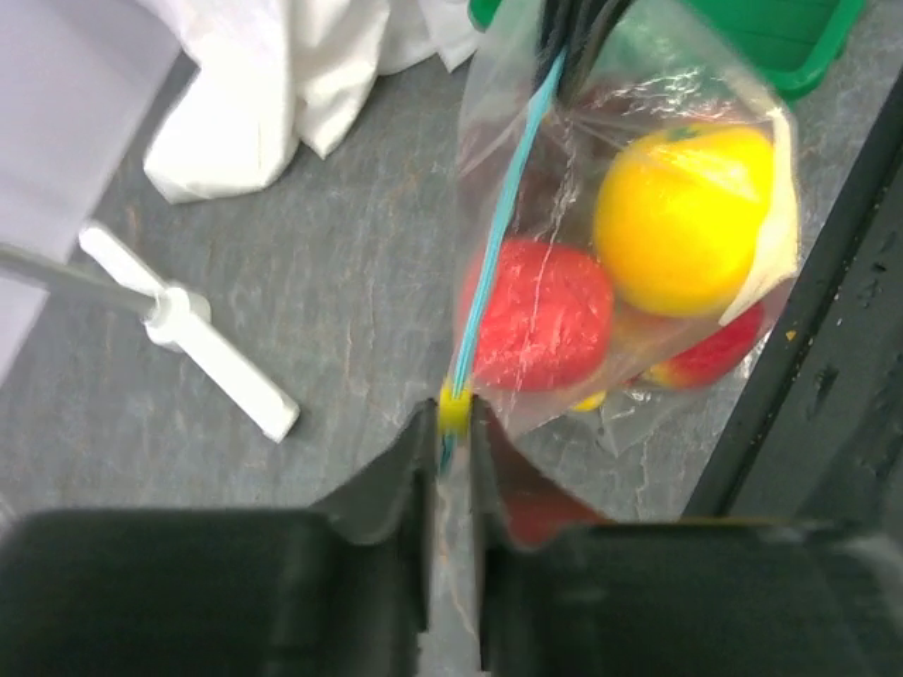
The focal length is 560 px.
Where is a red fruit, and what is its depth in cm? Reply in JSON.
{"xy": [546, 320], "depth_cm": 22.3}
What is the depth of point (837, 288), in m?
0.325
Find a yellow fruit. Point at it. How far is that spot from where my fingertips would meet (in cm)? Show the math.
Where the fingertips would meet: pixel (453, 410), depth ≈ 14.9 cm
Yellow fruit: pixel (685, 193), depth ≈ 19.9 cm
Ahead = object depth - fingertip depth = 19.9 - 14.9 = 5.0 cm
Right of the fingertips ≈ 8.3 cm
Down from the fingertips ≈ -7.2 cm
Total distance = √(ahead² + right² + down²) = √(5.0² + 8.3² + (-7.2)²) = 12.1 cm
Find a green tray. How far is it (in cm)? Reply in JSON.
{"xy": [792, 38], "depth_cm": 36.6}
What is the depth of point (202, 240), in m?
0.556
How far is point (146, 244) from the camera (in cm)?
59.1
